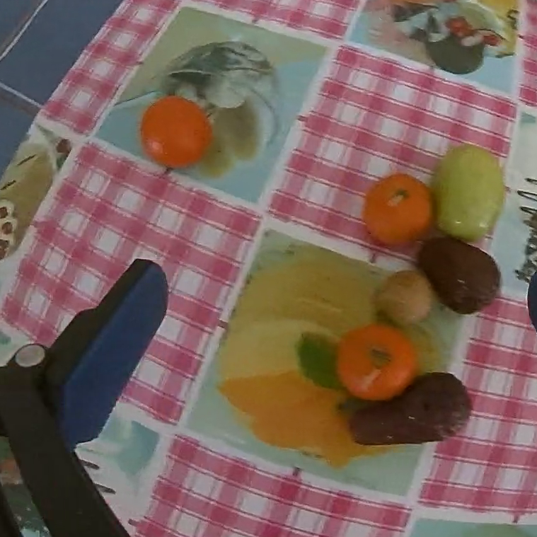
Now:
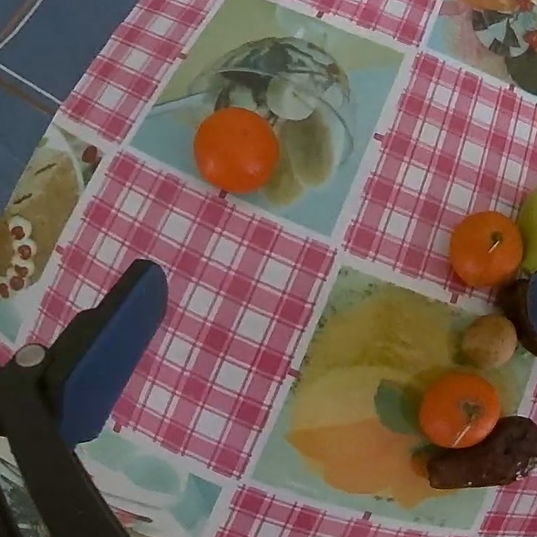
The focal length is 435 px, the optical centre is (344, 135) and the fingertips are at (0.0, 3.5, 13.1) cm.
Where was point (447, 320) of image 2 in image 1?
[365, 278]
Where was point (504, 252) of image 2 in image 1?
[409, 209]
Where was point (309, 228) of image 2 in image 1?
[238, 197]
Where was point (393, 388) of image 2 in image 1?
[314, 341]
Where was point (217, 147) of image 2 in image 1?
[159, 132]
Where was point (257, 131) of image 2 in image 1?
[193, 117]
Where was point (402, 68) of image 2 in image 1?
[325, 59]
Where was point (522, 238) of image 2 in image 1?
[431, 200]
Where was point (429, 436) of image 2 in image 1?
[346, 387]
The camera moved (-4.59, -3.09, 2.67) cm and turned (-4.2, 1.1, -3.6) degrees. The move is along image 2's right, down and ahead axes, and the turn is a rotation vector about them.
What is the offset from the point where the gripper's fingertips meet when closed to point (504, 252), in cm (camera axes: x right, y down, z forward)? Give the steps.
In image 1: (409, 209)
Lens distortion: too large to triangulate
Depth ≈ 18.0 cm
Right of the camera ≈ 7.1 cm
Down from the camera ≈ 5.2 cm
Offset = (right, down, depth) - fingertips = (7.1, 5.2, 18.0) - (0.0, 3.5, 13.1) = (7.1, 1.7, 4.9) cm
Between the fingers? no
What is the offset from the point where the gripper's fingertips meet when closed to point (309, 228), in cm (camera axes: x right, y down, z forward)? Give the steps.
In image 1: (238, 197)
Lens distortion: small
With the camera's turn undone = (238, 197) rotated by (4.2, -1.1, 3.6) degrees = (227, 158)
Parallax in x = 227 - 309 = -82 px
Pixels from centre = 227 - 344 = -117 px
Depth = (focal length × move right - pixels from centre × move ahead) / parallax = (435 × (-4.59) - (-117) × 2.67) / (-82) = (-1996.65 - (-312.39)) / (-82) = -1684.26 / (-82) = 20.5 cm
Right of the camera = (x - centre x) × depth / focal length = (309 - 344) × 20.5 / 435 = -1.6 cm
Down from the camera = (y - centre y) × depth / focal length = (228 - 135) × 20.5 / 435 = 4.4 cm
Offset = (right, down, depth) - fingertips = (-1.6, 4.4, 20.5) - (0.0, 3.5, 13.1) = (-1.6, 0.9, 7.4) cm
Between the fingers? no
